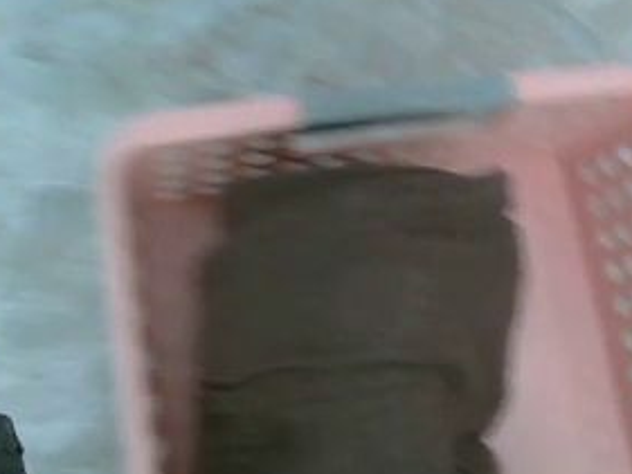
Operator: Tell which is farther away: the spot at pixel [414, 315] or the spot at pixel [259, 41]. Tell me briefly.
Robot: The spot at pixel [259, 41] lies farther out.
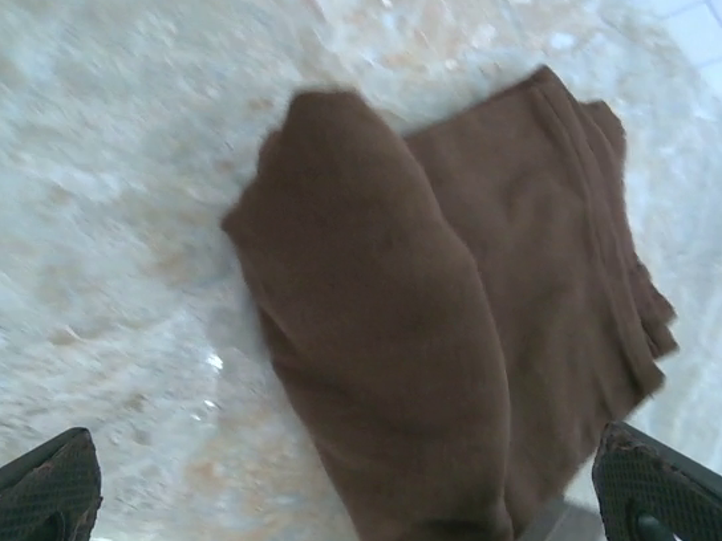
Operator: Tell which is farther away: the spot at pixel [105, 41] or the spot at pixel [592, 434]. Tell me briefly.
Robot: The spot at pixel [592, 434] lies farther out.
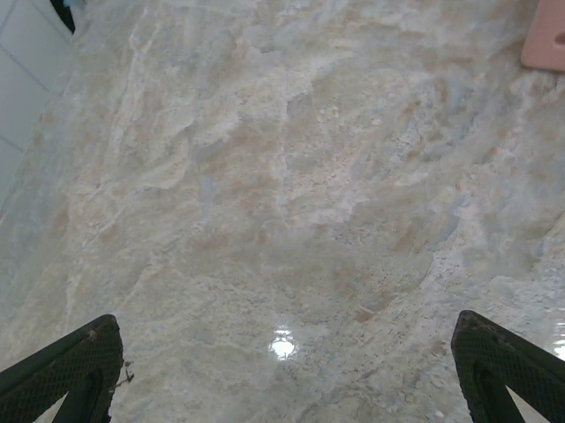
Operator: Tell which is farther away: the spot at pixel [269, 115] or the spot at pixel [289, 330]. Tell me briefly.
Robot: The spot at pixel [269, 115] lies farther out.
